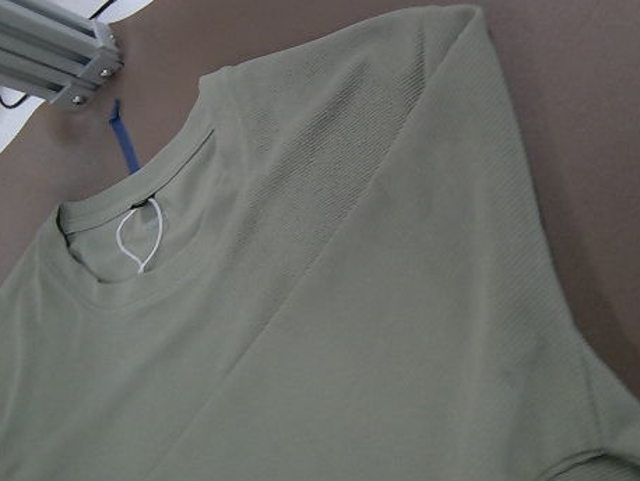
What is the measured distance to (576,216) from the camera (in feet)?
0.999

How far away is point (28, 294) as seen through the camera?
20.58 inches

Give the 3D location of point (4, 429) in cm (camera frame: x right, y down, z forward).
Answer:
(-24.7, 14.9, 52.2)

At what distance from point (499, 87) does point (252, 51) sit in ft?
0.570

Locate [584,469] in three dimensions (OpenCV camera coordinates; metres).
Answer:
(0.121, 0.104, 0.291)

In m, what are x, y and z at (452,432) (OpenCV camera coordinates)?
(0.066, 0.096, 0.321)

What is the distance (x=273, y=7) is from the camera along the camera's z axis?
0.419 meters

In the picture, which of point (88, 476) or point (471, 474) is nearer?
point (471, 474)

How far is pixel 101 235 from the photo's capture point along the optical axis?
48.4 centimetres

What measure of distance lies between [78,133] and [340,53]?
0.235m

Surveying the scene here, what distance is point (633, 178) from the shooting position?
293 mm

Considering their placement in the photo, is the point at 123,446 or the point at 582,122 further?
the point at 123,446

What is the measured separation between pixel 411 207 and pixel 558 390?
0.392 feet

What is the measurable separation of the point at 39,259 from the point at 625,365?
0.427m

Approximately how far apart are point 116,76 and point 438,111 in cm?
26.3

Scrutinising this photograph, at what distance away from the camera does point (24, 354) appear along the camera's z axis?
1.701 feet

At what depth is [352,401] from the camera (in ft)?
1.170

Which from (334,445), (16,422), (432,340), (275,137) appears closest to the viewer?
(432,340)

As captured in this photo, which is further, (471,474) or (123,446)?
(123,446)

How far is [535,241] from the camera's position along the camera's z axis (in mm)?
309

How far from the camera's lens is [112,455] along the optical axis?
0.453 metres

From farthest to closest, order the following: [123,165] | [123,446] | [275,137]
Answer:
1. [123,165]
2. [123,446]
3. [275,137]

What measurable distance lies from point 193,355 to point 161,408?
0.146 feet
